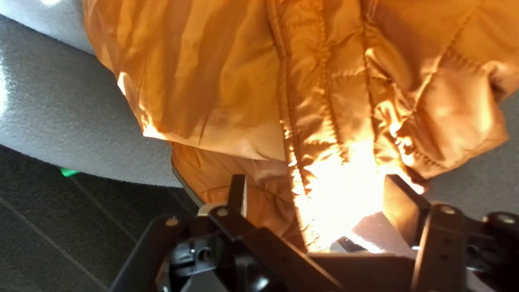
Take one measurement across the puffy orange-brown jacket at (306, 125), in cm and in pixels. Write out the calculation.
True span ≈ 25.5 cm
Edges: (140, 125), (504, 125)
Span in the image = 504 − 140 = 364 px
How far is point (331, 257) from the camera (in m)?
0.095
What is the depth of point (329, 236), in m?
0.236
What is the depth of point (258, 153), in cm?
23.2
